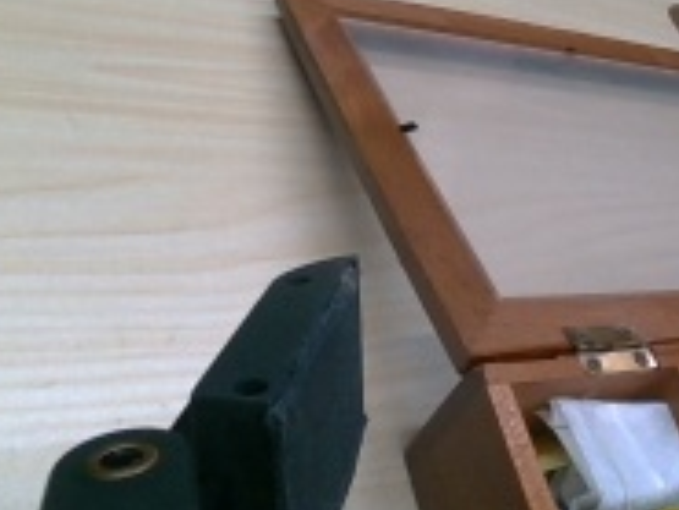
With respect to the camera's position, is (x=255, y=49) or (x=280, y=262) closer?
(x=280, y=262)

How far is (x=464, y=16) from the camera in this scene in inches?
13.71

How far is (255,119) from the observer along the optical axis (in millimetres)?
290

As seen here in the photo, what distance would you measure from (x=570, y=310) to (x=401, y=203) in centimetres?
5.7

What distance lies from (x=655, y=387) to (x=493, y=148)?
142 mm

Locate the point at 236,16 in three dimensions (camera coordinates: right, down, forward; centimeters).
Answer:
(-3.8, -9.2, 32.3)

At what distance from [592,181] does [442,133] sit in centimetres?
7.0

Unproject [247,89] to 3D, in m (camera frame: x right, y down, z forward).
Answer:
(-0.031, -0.059, 0.299)

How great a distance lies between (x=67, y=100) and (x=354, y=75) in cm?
9.1

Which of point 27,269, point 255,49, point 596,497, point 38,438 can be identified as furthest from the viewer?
point 255,49

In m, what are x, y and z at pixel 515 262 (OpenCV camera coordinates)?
(0.063, 0.003, 0.279)

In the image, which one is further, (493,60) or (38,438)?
(493,60)

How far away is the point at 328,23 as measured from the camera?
1.008ft

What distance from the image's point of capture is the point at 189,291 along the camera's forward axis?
0.24m

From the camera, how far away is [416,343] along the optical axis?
24.9cm

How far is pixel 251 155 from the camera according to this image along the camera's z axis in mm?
279

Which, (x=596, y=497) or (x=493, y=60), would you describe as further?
(x=493, y=60)

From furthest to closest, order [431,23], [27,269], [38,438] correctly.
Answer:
[431,23] > [27,269] > [38,438]

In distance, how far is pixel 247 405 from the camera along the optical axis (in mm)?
74

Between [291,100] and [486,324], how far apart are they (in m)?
0.14

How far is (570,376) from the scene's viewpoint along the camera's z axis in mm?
192

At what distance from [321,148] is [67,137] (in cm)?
8.1

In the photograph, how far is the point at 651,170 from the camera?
345 millimetres
